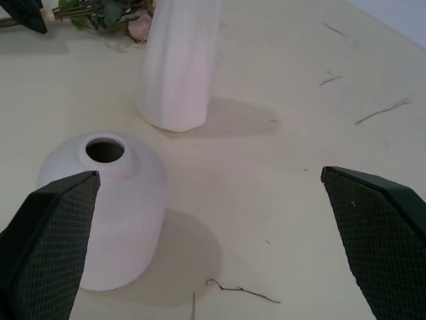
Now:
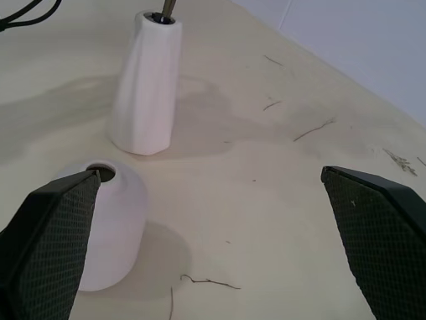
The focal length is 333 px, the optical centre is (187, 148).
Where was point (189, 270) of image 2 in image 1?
[218, 273]
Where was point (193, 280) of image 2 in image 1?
[221, 287]
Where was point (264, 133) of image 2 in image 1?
[319, 113]
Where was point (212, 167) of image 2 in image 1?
[255, 149]
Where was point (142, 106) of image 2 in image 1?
[175, 71]
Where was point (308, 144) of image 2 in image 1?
[373, 128]
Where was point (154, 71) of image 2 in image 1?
[190, 28]
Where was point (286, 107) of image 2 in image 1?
[347, 83]
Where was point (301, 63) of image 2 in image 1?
[367, 34]
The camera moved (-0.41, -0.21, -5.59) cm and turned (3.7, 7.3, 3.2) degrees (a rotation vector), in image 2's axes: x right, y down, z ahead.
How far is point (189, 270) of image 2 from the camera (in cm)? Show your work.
Match in image 1: (218, 273)
Lens distortion: small
Without the rotation = (218, 273) rotated by (-3.7, -7.3, -3.2) degrees = (183, 297)
Disparity in y = 297 - 270 = 27 px
Pixels from centre = 297 - 148 = 149 px
Depth = (focal length · move down - pixels from centre · move ahead) / disparity = (333 · (-0.21) - 149 · (-5.59)) / 27 = (-69.93 - (-832.91)) / 27 = 762.98 / 27 = 28.3 cm
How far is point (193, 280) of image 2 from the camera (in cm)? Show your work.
Match in image 1: (221, 287)
Lens distortion: small
Without the rotation = (221, 287) rotated by (-3.7, -7.3, -3.2) degrees = (187, 311)
Disparity in y = 311 - 280 = 31 px
Pixels from centre = 311 - 148 = 163 px
Depth = (focal length · move down - pixels from centre · move ahead) / disparity = (333 · (-0.21) - 163 · (-5.59)) / 31 = (-69.93 - (-911.17)) / 31 = 841.24 / 31 = 27.1 cm
